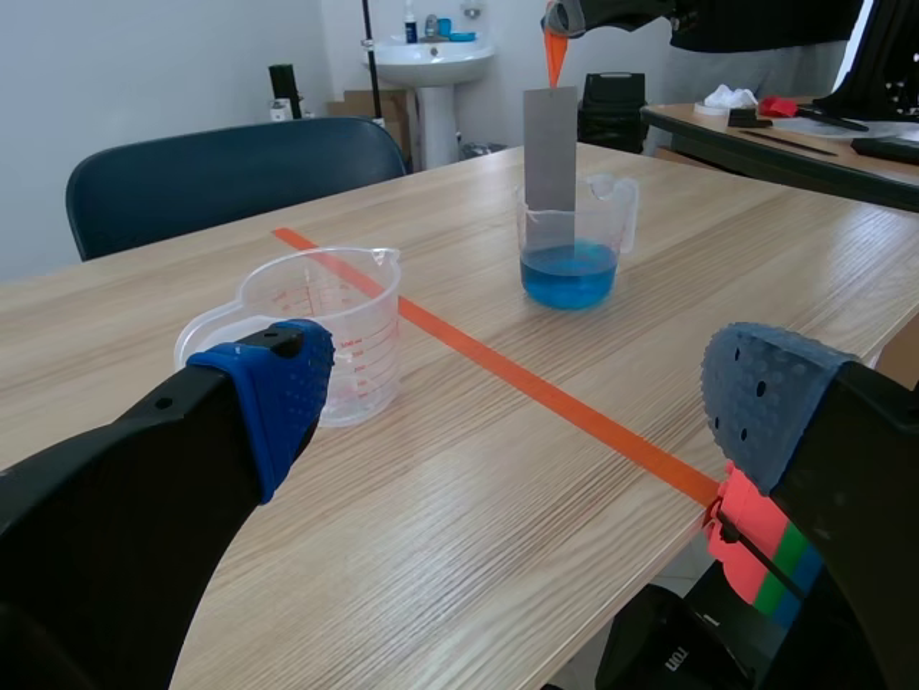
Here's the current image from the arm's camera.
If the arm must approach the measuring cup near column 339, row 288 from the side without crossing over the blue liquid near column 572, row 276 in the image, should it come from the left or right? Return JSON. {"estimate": "left"}
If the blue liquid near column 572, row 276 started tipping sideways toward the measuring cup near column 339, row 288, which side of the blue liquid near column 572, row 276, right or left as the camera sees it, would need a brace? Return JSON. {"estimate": "left"}
